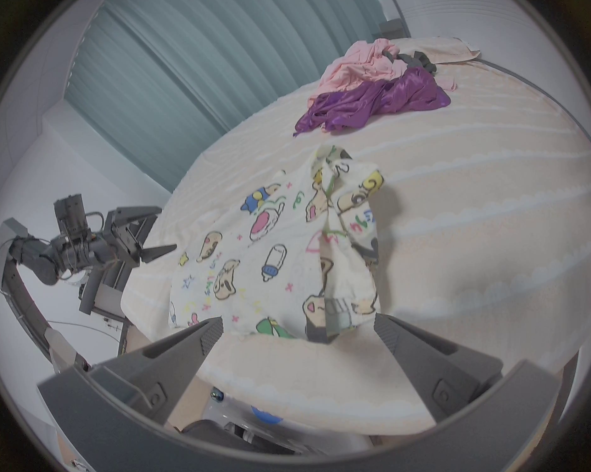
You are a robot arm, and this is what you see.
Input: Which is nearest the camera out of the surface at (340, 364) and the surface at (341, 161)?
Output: The surface at (340, 364)
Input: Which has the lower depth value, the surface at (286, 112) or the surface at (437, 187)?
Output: The surface at (437, 187)
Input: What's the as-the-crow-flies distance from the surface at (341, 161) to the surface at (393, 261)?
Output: ~110 mm
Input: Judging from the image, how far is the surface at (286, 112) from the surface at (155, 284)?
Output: ~795 mm
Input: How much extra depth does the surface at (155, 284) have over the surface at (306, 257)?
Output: ~246 mm
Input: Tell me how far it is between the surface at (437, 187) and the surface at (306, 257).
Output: ~163 mm
